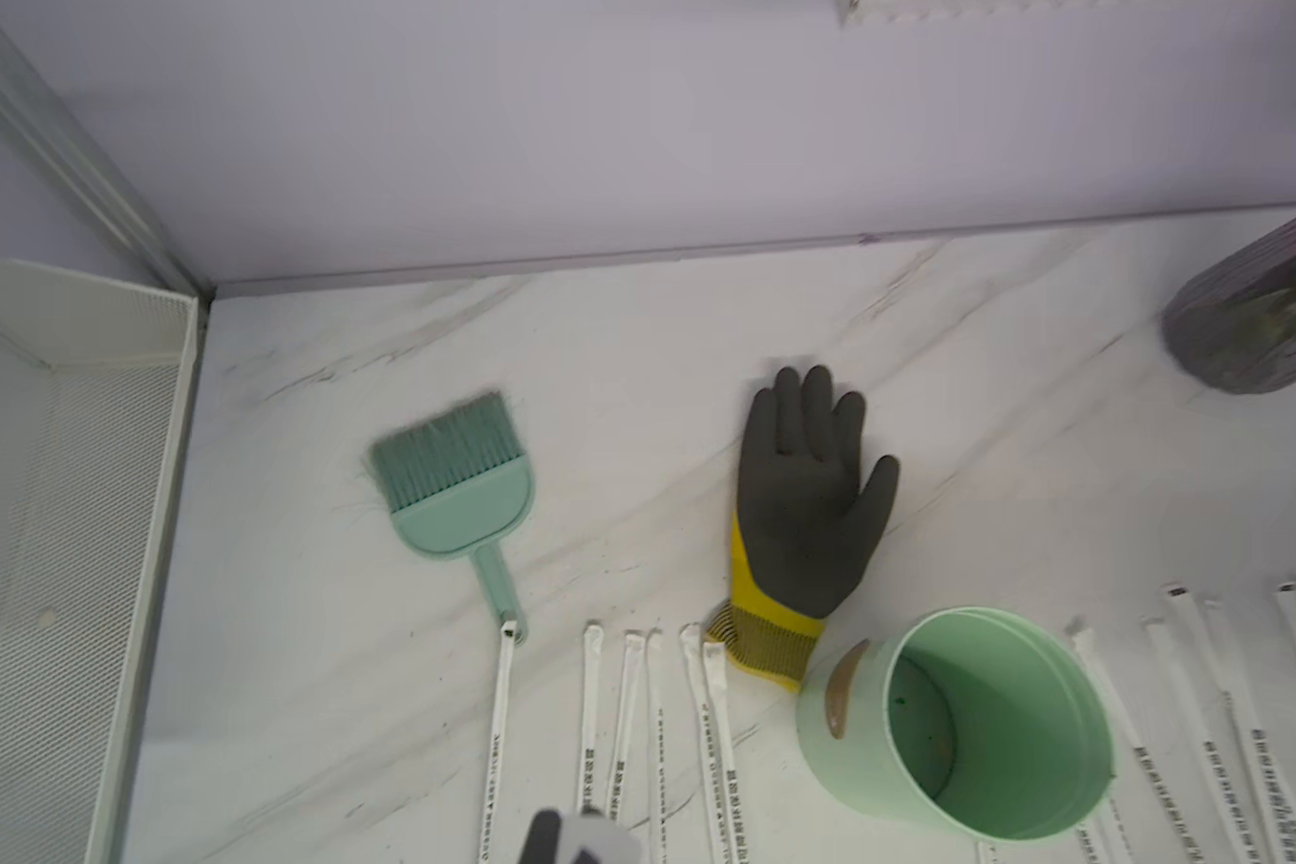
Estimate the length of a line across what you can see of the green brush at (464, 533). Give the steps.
Real span ~ 9.4 cm
Edge pixels: (419, 552), (530, 507)
Span in pixels = sqrt((530 - 419)**2 + (552 - 507)**2) = 120 px
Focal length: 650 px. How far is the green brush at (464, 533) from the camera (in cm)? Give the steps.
Depth = focal length * real span / span in pixels = 650 * 9.4 / 120 = 50.9 cm
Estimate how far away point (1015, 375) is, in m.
0.54
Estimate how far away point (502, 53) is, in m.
0.45
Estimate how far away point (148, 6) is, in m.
0.41
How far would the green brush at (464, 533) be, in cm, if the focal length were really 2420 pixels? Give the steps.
Depth = focal length * real span / span in pixels = 2420 * 9.4 / 120 = 189.6 cm
